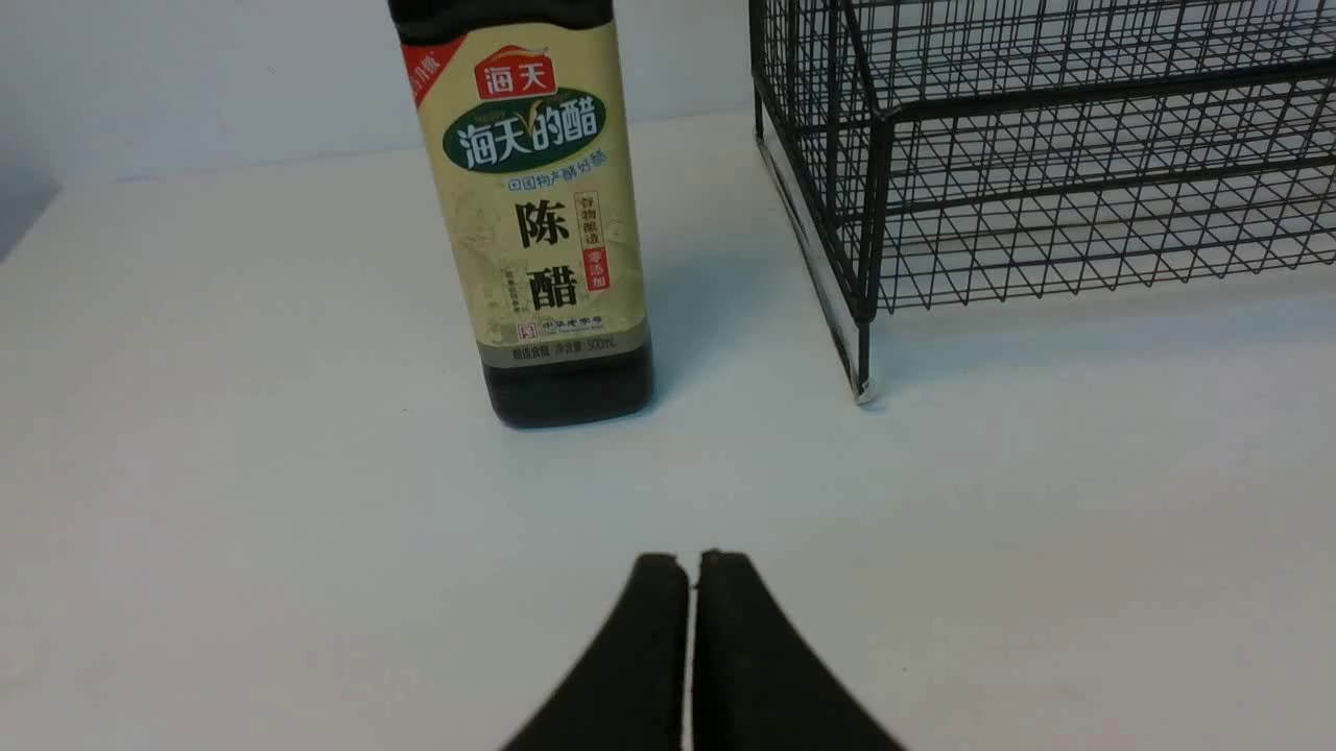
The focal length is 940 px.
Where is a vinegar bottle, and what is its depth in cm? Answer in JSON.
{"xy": [507, 58], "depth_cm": 27.4}
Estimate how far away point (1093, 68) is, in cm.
55.6
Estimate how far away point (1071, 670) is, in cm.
27.1
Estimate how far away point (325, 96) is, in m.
0.538
